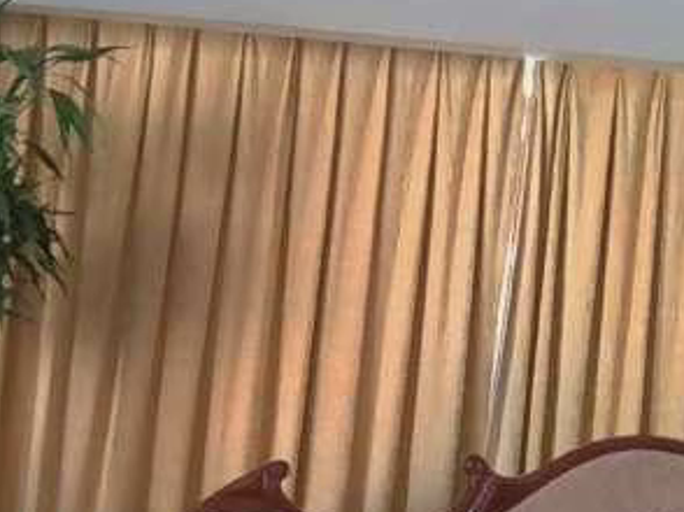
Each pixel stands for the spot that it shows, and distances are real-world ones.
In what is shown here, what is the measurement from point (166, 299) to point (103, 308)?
0.735 ft

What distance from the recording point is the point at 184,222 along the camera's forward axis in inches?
127.08

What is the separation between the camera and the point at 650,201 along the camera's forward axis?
3.370m

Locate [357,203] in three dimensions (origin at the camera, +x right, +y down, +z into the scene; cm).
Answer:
(4.4, -17.4, 326.9)

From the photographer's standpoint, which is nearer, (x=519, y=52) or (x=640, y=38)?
(x=640, y=38)

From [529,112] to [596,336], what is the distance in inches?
32.06

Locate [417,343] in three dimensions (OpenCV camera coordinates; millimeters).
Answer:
(257, 310, 3223)

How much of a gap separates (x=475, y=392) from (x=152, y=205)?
4.267 ft

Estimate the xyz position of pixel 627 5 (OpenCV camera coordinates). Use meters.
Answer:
(0.781, -0.683, 2.742)

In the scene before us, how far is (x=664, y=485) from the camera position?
8.507 ft

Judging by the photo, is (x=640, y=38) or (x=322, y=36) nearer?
(x=640, y=38)

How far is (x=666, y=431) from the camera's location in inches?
125.11

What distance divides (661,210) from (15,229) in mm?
2206

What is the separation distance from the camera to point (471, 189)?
3281mm

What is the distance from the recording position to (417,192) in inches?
129.38

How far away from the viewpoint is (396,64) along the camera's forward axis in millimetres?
3368

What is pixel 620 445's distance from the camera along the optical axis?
8.658 feet

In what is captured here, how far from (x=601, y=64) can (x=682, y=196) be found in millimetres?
547

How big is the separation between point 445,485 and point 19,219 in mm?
1638

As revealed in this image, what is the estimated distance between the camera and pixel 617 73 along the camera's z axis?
3442 millimetres
